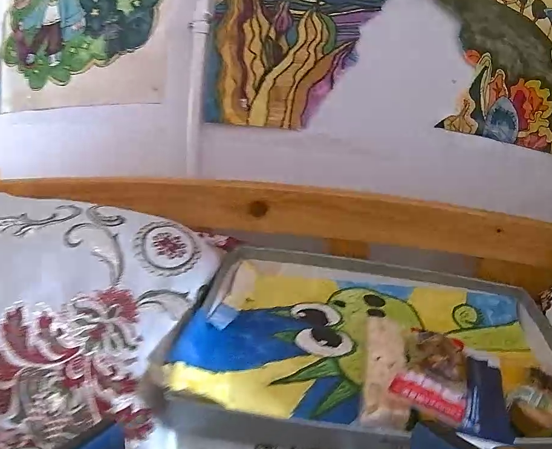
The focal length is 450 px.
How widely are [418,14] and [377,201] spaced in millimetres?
257

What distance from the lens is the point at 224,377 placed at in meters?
0.35

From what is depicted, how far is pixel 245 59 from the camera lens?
54.3cm

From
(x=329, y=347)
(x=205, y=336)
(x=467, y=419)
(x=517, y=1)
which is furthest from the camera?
(x=517, y=1)

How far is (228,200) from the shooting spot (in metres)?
0.52

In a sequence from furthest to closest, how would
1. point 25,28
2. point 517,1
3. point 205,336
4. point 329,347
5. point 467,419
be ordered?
point 25,28, point 517,1, point 329,347, point 205,336, point 467,419

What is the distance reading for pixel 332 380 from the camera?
371mm

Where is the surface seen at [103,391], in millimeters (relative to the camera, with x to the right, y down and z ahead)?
(-133, 123, 308)

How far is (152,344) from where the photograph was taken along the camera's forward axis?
35.0 centimetres

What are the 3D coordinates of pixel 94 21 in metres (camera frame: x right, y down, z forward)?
(-0.242, -0.292, 0.540)

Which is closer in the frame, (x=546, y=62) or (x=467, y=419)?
(x=467, y=419)

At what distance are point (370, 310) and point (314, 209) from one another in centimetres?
13.0

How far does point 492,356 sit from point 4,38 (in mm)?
771

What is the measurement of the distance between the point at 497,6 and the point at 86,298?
1.950ft

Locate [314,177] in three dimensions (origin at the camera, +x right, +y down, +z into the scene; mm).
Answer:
(48, -61, 574)

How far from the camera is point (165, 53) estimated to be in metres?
0.55

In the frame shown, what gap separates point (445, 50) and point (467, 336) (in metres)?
0.36

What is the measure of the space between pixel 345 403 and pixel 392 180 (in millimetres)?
316

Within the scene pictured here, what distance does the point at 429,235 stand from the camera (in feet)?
1.67

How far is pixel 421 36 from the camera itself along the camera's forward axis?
520 millimetres

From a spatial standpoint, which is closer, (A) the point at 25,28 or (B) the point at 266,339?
(B) the point at 266,339

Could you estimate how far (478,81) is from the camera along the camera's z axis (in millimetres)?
527

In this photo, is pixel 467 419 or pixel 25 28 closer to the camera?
pixel 467 419
